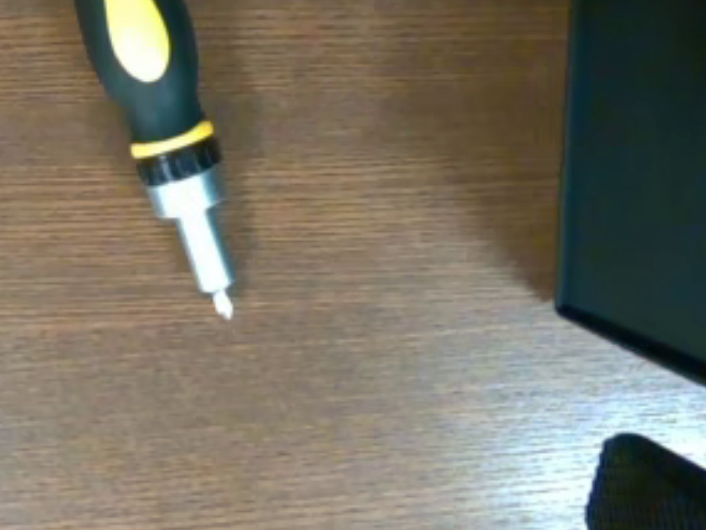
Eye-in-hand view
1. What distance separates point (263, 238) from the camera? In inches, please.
9.8
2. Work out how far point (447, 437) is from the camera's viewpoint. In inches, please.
10.7
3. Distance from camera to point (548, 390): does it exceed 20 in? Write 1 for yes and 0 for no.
0
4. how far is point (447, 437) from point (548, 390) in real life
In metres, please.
0.036
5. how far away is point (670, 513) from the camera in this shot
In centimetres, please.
8.9
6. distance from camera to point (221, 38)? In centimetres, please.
23.6
